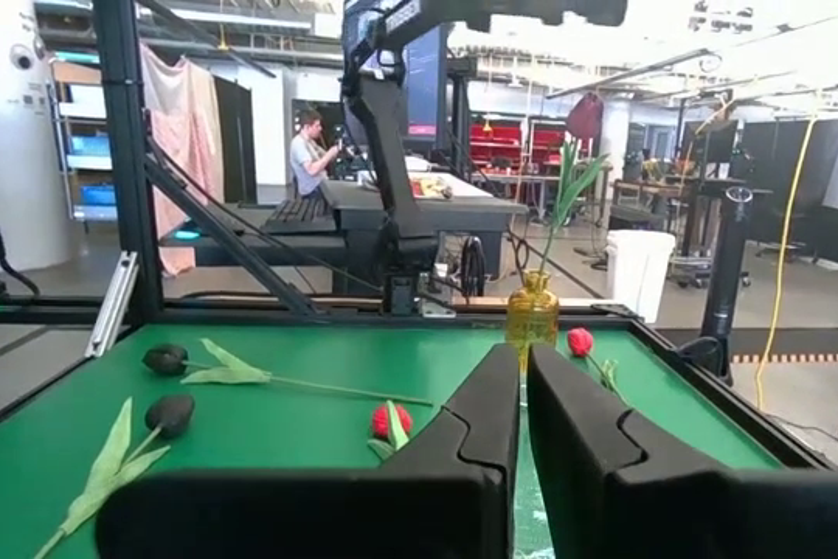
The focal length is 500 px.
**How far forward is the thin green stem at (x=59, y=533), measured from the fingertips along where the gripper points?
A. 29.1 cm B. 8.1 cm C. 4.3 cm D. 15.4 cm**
D. 15.4 cm

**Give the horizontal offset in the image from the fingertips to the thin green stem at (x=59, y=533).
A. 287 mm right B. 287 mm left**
B. 287 mm left

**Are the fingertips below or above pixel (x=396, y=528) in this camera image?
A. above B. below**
A. above

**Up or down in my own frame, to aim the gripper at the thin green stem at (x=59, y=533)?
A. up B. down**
B. down

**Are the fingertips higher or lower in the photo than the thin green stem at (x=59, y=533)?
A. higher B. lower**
A. higher

